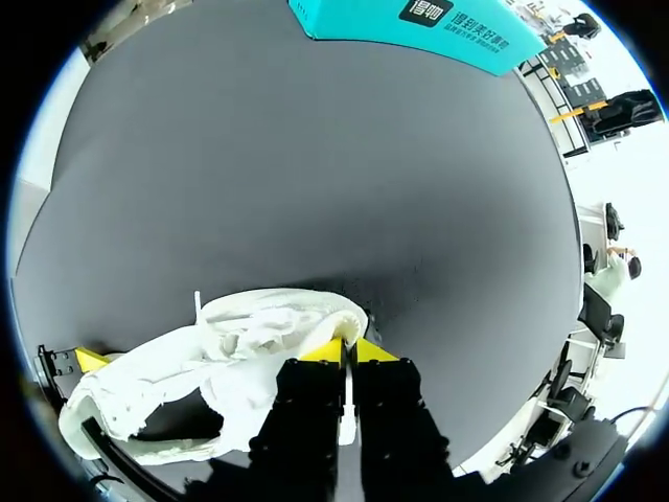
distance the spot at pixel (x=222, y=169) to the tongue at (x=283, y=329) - 5 inches
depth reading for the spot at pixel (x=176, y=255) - 5 inches
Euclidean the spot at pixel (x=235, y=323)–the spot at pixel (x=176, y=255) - 3 inches
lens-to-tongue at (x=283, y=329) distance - 5 inches
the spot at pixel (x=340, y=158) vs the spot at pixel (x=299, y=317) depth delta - 2 inches
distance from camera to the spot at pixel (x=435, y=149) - 8 inches
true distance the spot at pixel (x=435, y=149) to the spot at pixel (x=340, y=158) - 4 inches
